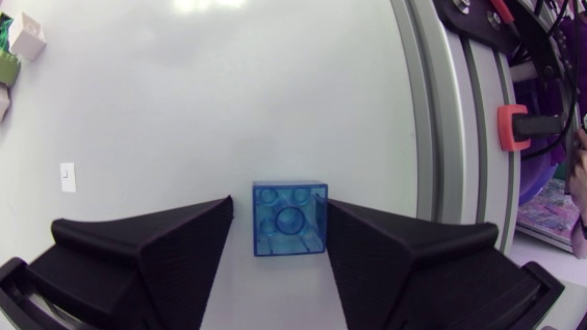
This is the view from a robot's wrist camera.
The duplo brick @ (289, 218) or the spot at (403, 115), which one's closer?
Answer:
Should be the duplo brick @ (289, 218).
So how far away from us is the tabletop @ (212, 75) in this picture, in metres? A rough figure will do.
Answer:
I'd estimate 0.11 m.
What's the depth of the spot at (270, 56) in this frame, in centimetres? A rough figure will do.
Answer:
About 11 cm from the camera.
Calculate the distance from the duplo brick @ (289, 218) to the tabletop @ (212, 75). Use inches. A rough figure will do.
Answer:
Just about 3 in.
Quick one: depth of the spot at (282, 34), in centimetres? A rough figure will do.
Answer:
Depth: 12 cm.
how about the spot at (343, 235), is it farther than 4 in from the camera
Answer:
no
